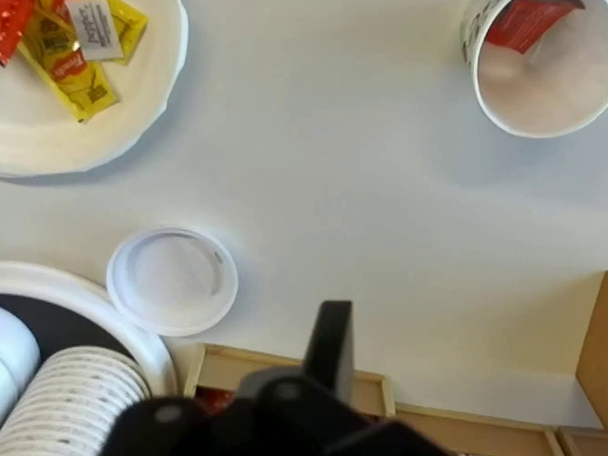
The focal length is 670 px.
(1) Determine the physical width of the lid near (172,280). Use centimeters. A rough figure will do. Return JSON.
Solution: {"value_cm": 9}
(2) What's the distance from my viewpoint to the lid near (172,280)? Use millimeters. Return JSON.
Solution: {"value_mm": 507}
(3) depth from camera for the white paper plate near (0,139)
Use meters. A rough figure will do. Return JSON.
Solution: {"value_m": 0.45}
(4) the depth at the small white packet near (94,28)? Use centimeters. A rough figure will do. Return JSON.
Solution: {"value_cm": 42}
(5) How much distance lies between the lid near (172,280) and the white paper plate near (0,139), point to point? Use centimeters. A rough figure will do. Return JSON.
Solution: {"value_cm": 15}
